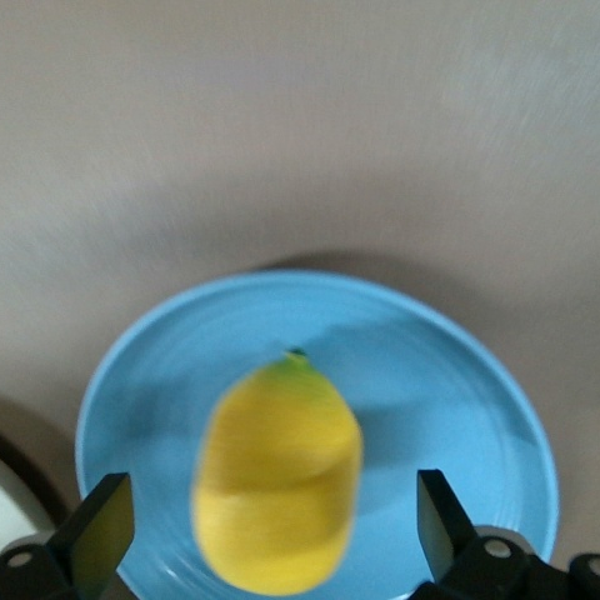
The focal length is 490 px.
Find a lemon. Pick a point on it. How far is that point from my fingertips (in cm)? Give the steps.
Where the fingertips would meet: pixel (276, 478), depth: about 16.4 cm
Lemon: pixel (281, 455), depth: about 17.0 cm
Forward = object depth - fingertip depth = 17.0 - 16.4 = 0.6 cm
Right of the fingertips: about 0.2 cm
Down from the fingertips: about -0.6 cm
Straight-line distance = sqrt(forward^2 + right^2 + down^2) = sqrt(0.6^2 + 0.2^2 + (-0.6)^2) = 0.9 cm
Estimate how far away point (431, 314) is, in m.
0.184
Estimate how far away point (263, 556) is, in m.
0.169
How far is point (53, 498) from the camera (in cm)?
27.7
